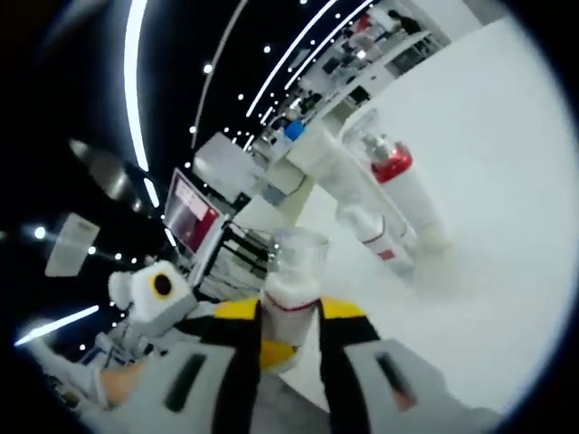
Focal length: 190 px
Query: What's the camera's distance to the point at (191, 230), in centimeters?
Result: 67.6 cm.
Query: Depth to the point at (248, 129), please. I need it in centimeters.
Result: 496.2 cm.
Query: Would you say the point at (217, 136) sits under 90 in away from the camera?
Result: No.
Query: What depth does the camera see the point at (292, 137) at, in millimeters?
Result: 2983 mm.
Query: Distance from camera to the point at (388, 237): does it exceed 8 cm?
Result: Yes.
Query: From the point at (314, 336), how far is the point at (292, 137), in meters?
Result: 3.119 m.
